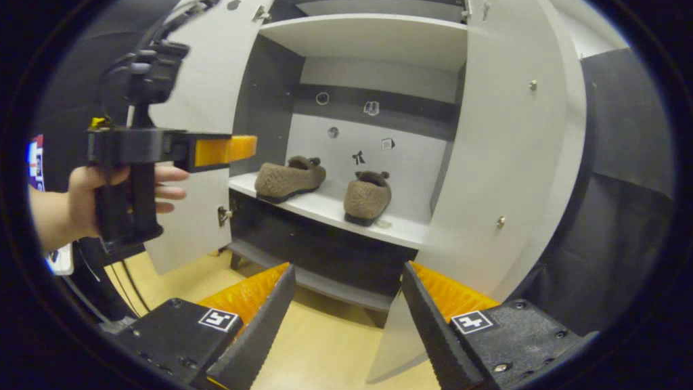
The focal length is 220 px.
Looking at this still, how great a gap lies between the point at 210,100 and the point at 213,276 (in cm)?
53.3

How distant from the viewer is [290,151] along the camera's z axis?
2.386 ft

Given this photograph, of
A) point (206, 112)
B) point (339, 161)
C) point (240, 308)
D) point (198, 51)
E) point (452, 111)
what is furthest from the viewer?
point (339, 161)

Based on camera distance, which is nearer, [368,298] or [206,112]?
[206,112]

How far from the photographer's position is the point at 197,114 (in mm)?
328

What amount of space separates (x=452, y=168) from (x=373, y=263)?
0.38 m

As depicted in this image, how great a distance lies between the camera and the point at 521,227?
0.289 ft

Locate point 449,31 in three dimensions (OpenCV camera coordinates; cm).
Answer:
(19.2, -34.3, 25.6)

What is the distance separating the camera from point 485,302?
0.08m

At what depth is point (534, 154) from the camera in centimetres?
8.4

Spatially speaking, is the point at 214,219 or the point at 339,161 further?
the point at 339,161

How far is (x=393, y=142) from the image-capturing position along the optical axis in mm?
596

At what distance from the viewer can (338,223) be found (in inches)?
15.50

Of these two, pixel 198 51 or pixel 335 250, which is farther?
pixel 335 250

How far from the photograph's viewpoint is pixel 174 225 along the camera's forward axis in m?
0.34

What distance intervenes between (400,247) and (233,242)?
1.594 feet

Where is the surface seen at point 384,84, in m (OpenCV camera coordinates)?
(0.112, -0.366, 0.556)

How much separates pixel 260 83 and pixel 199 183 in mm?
336

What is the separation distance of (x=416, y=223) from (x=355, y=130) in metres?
0.37

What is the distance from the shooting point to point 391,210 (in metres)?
0.49

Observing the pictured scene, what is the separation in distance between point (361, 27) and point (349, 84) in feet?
0.88

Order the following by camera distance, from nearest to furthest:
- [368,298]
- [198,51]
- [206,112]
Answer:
[198,51] < [206,112] < [368,298]

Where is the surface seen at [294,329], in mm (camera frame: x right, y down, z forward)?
(-124, 366, 413)
